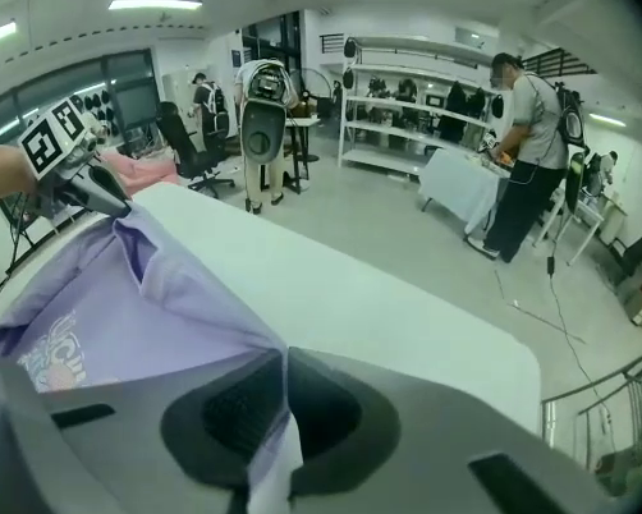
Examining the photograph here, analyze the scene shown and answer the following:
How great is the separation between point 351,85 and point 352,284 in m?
2.912

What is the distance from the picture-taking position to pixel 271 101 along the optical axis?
1.169m

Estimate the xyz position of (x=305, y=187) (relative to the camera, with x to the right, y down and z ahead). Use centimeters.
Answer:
(-17.0, -81.2, 216.9)

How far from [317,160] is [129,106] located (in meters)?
3.746

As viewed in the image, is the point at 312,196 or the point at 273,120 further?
the point at 312,196

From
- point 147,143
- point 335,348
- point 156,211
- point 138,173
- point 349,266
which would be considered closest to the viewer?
point 335,348

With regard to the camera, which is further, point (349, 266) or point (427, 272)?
point (427, 272)

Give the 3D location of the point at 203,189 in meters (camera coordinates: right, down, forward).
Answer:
(-1.392, -0.829, 1.989)

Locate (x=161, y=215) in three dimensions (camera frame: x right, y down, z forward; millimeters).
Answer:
(-291, -79, 278)

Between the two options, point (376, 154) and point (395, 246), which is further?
point (376, 154)

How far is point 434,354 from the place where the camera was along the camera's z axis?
0.145m

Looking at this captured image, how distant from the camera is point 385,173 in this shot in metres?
2.730

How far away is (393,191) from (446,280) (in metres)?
1.369

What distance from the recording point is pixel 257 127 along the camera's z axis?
4.058 ft

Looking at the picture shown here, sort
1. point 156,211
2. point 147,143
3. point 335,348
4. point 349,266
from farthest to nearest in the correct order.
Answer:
1. point 147,143
2. point 156,211
3. point 349,266
4. point 335,348

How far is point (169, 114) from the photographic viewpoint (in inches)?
46.12

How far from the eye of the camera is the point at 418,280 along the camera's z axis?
1.300 metres

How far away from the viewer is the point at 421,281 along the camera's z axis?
1.293 metres

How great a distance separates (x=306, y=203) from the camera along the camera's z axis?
194.5 cm

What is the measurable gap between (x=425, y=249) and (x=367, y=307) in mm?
1592

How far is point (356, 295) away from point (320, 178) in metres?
2.502

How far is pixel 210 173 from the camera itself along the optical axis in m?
1.990

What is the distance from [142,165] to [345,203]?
6.792ft
